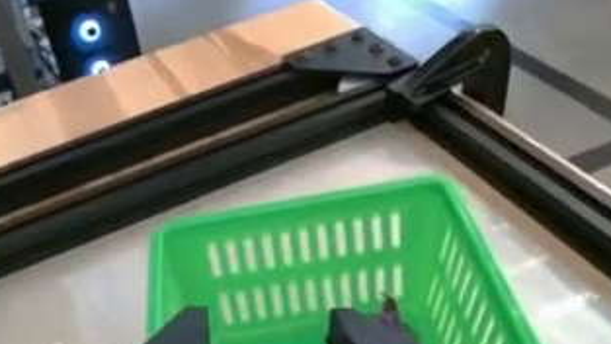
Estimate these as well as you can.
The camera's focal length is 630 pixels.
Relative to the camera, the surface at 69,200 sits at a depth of 33 centimetres.
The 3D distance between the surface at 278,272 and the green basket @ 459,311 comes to 7 centimetres.
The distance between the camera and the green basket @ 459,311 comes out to 23 centimetres.
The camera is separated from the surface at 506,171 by 31 centimetres.
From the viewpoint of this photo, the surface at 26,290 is 29 centimetres away.
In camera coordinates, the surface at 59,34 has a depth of 164 centimetres.
